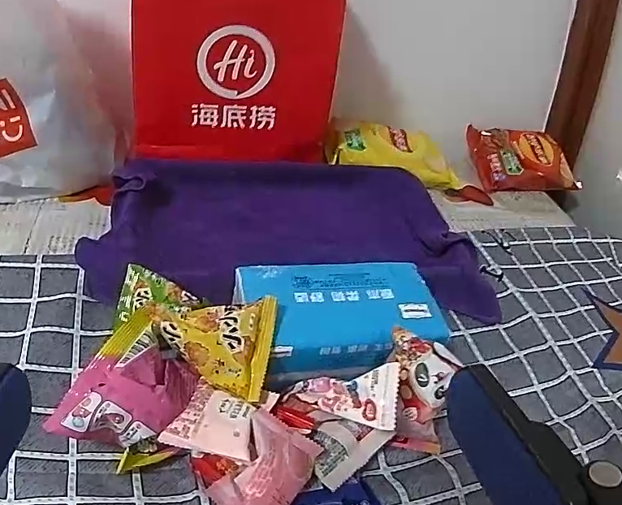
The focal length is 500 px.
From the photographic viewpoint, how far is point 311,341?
343 mm

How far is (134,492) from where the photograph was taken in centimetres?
27.7

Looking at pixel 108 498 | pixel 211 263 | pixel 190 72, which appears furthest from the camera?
pixel 190 72

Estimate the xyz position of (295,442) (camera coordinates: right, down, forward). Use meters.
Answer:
(-0.007, 0.115, 0.287)

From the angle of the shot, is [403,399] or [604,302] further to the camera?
[604,302]

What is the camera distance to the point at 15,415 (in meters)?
0.087

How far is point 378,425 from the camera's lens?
0.277m

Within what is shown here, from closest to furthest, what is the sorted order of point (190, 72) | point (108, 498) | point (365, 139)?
point (108, 498), point (190, 72), point (365, 139)

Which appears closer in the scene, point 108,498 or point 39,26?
point 108,498

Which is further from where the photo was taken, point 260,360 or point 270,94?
point 270,94

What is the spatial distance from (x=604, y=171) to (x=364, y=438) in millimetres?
671

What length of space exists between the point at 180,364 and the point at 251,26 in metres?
0.356

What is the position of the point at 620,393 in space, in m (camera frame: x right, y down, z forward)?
(0.304, 0.137, 0.403)

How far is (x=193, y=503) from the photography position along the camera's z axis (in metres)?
0.279

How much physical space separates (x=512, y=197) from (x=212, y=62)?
0.467 meters

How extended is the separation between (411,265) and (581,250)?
330 mm

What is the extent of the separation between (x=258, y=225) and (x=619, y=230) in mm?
593

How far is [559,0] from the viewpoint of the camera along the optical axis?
679 mm

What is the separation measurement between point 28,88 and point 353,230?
37.7cm

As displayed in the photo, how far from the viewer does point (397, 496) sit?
0.990ft

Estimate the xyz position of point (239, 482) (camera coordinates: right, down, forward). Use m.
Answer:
(-0.036, 0.130, 0.258)

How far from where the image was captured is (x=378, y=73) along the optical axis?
68.6cm

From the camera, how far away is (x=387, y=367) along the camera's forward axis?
28.6 centimetres
